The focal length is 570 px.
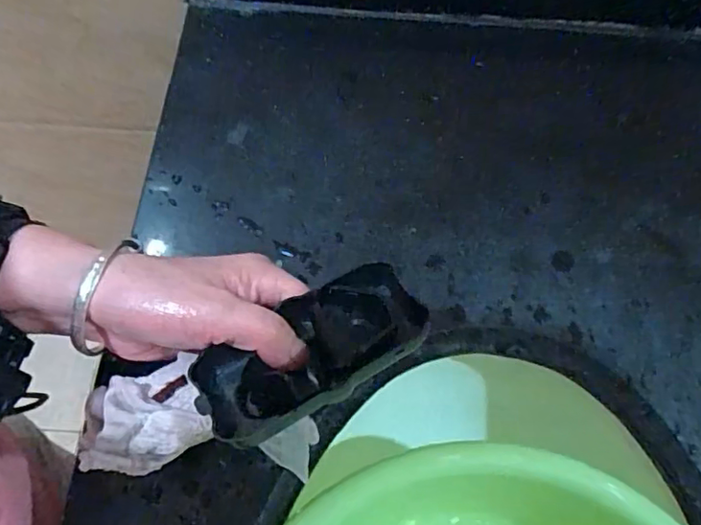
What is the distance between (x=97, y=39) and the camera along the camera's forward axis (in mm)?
598

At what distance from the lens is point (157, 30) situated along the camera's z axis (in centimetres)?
57.9

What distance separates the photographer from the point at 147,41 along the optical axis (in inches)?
23.26

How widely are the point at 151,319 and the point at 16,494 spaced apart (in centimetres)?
22.2

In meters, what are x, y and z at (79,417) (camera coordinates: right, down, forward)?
(-0.540, 0.309, 1.141)

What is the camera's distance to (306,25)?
1.725ft

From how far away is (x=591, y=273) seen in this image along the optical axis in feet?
1.360

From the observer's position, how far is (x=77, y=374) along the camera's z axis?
1.165 metres

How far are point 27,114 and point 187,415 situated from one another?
618 mm

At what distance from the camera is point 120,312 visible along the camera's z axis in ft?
0.847

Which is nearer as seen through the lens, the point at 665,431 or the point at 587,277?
the point at 665,431

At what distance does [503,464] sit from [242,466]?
0.163 metres

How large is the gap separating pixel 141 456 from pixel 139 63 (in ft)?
1.580

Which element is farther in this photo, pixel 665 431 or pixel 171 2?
pixel 171 2

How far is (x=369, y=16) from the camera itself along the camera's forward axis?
52.0cm

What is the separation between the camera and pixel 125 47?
601mm

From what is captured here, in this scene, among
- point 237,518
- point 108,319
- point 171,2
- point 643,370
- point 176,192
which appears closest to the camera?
point 108,319

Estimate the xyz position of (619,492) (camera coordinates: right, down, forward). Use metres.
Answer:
(0.164, 0.141, 0.341)

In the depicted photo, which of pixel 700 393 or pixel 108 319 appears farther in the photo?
pixel 700 393

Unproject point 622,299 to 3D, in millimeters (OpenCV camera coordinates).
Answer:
(198, 27, 407)

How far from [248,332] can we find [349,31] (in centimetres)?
36.3

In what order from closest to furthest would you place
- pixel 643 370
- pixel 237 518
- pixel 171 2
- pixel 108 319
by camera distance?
pixel 108 319 → pixel 237 518 → pixel 643 370 → pixel 171 2

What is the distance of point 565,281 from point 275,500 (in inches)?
9.88
